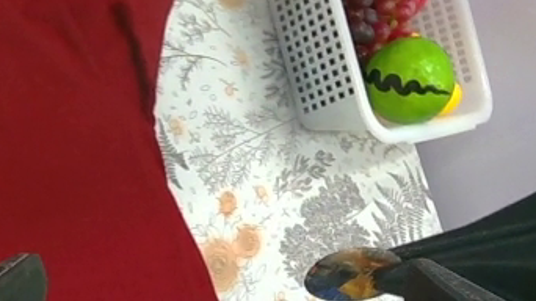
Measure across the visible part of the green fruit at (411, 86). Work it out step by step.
Actual span: about 7.8 cm
Edge pixels: (399, 39), (420, 121)
Apparent span = sqrt((420 - 399)^2 + (121 - 39)^2) = 85 px
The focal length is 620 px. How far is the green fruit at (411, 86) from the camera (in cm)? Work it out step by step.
Distance = focal length * actual span / apparent span = 620 * 7.8 / 85 = 56.9 cm
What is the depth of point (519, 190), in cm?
74.5
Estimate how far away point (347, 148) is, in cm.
67.6
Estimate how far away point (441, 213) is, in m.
0.819
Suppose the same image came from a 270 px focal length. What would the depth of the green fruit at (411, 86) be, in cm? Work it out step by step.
Distance = focal length * actual span / apparent span = 270 * 7.8 / 85 = 24.8 cm
